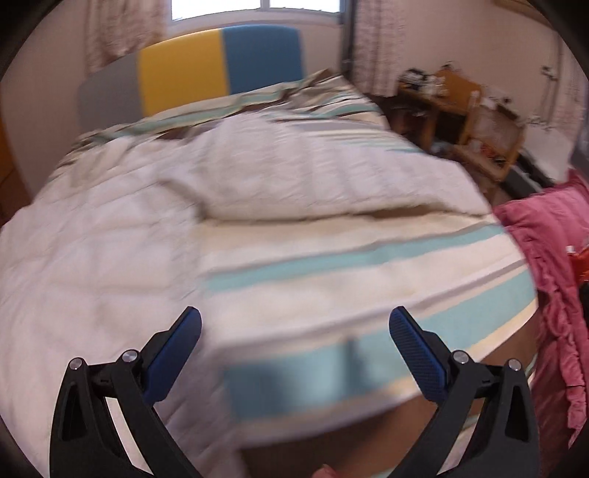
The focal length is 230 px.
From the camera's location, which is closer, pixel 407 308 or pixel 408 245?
pixel 407 308

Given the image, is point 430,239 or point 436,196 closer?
point 430,239

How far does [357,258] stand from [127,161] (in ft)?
1.38

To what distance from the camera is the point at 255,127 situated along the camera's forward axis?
27.4 centimetres

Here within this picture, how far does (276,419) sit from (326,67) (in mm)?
1575

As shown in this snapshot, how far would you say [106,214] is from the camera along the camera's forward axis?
214mm

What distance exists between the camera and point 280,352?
14.7 cm

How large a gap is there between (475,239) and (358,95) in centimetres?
75.7

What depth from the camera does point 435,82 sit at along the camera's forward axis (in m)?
1.10

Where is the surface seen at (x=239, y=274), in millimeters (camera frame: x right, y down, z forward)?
(-48, 25, 195)

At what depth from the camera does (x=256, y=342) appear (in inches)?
5.98

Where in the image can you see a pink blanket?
(552, 276)

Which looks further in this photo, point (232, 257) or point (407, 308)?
point (232, 257)

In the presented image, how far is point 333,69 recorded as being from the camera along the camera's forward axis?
3.617 ft

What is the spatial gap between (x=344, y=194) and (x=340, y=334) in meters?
0.16

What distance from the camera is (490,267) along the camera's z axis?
19.2 centimetres

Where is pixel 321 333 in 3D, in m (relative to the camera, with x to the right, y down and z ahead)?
(0.020, 0.063, 0.157)

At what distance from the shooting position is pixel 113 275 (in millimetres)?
150

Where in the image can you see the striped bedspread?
(368, 279)
